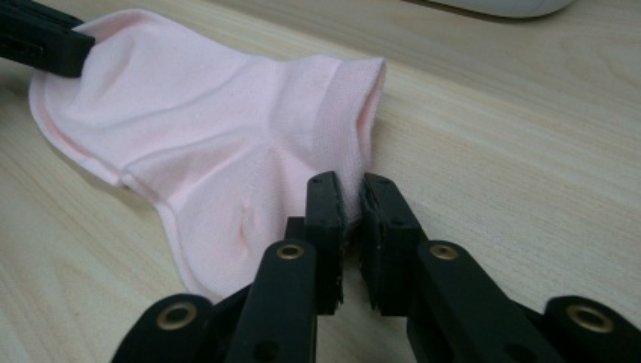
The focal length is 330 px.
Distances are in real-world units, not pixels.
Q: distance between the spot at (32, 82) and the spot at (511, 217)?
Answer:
Approximately 0.226 meters
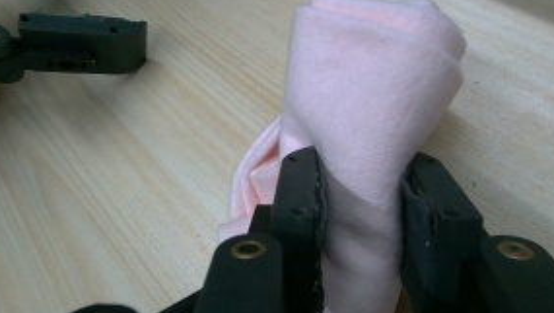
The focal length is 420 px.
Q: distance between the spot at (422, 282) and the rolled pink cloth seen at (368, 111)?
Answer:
Approximately 0.036 meters
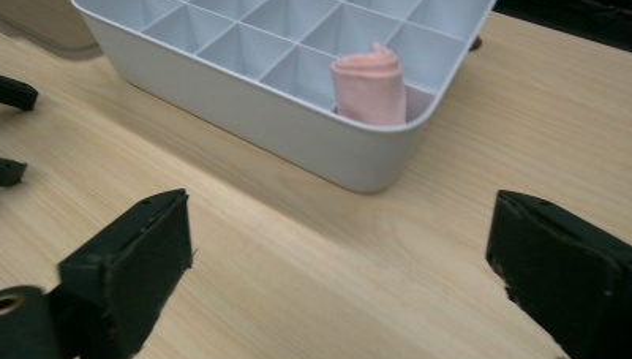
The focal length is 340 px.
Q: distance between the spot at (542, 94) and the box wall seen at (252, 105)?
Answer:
Approximately 0.290 meters
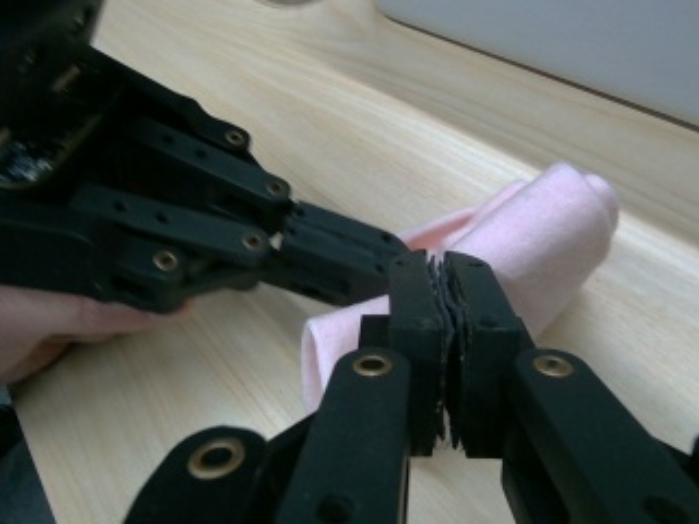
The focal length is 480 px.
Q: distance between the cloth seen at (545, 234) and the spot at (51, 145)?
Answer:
Approximately 0.115 meters
